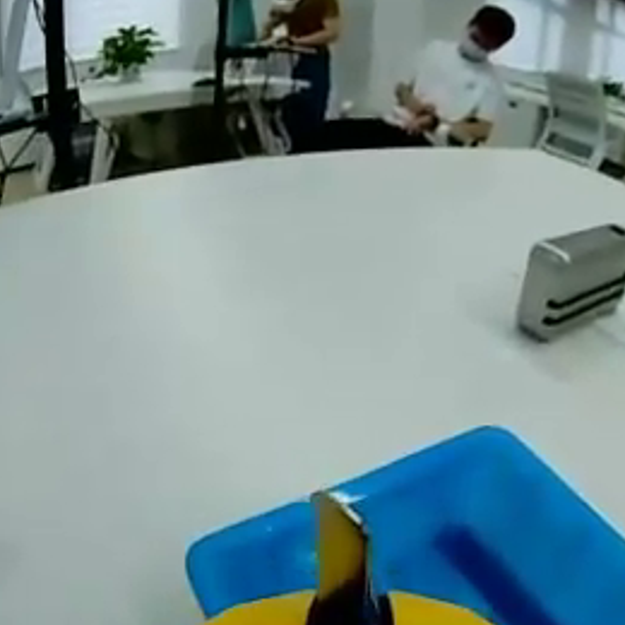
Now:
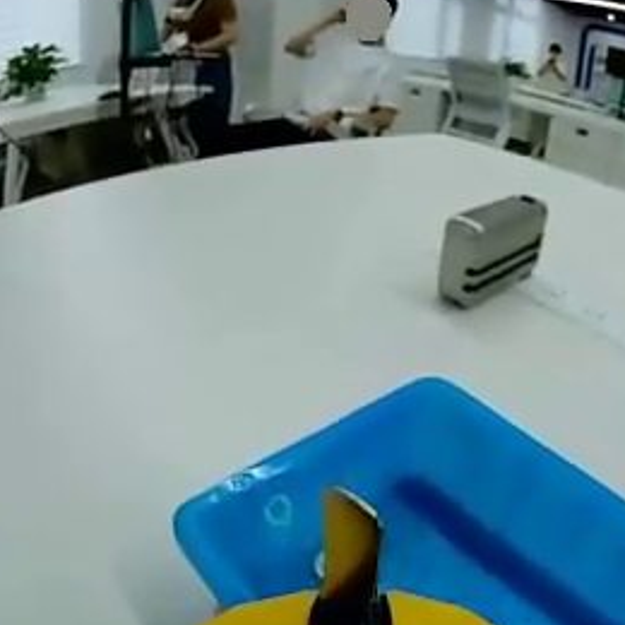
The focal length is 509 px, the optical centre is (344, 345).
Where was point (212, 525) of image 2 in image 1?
[230, 565]
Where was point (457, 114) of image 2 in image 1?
[554, 130]
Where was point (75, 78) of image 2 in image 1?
[171, 62]
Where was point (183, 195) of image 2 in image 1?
[266, 193]
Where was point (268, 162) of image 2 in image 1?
[356, 165]
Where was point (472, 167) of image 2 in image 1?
[564, 188]
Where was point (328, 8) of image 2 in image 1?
[429, 13]
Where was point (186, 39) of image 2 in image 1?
[286, 32]
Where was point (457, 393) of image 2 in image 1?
[517, 446]
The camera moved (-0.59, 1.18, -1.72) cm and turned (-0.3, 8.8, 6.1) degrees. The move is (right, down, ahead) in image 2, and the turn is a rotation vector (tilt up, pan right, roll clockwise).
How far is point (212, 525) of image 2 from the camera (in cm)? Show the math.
In image 1: (230, 565)
Lens distortion: too large to triangulate
Estimated depth ≈ 14.5 cm
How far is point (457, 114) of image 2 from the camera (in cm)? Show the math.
In image 1: (554, 130)
Lens distortion: too large to triangulate
Estimated depth ≈ 253.9 cm
